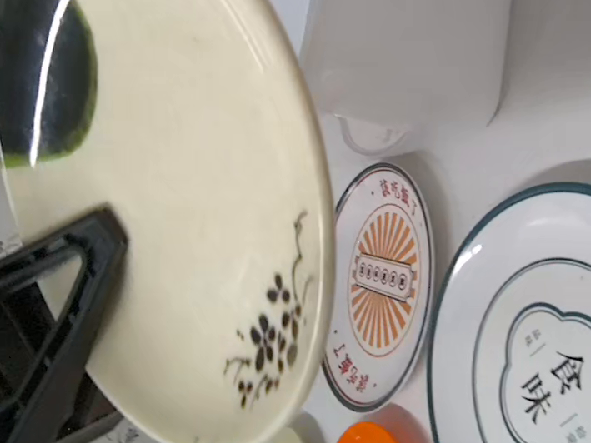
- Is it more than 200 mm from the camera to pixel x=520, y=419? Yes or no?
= yes
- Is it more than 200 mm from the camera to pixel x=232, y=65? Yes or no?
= no
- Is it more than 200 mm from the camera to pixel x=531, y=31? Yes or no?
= yes
